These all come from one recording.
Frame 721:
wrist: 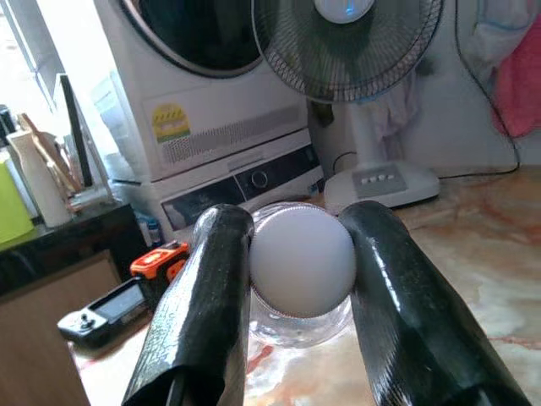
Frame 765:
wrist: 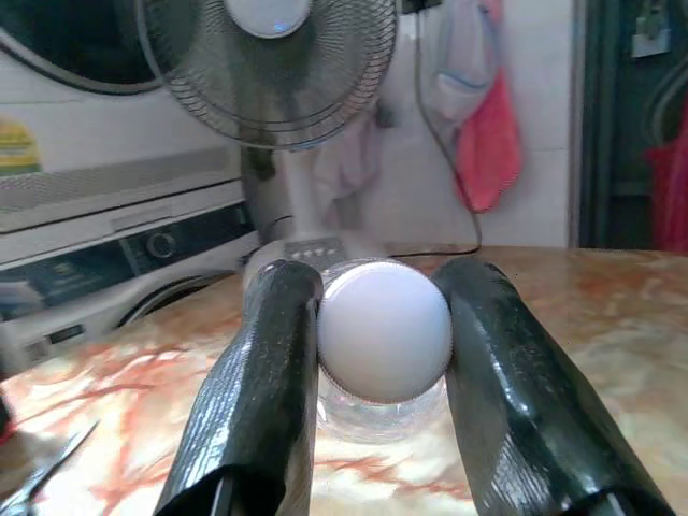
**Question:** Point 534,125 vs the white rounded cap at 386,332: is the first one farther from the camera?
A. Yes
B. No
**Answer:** A

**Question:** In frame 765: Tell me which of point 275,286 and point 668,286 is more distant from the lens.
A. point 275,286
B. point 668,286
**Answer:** B

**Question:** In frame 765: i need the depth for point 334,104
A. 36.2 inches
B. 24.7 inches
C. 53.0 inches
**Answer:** B

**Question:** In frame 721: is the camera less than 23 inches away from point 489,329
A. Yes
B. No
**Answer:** A

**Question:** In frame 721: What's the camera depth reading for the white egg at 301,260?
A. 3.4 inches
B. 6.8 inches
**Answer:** A

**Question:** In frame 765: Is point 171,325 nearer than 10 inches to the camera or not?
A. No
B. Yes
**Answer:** A

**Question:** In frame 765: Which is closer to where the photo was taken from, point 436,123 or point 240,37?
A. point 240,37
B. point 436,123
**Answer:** A

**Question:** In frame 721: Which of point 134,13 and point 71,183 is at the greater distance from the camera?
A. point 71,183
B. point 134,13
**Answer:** A

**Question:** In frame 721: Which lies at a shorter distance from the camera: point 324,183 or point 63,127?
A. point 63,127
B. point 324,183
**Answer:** A

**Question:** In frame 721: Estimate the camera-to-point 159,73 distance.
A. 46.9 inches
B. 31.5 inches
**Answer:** B

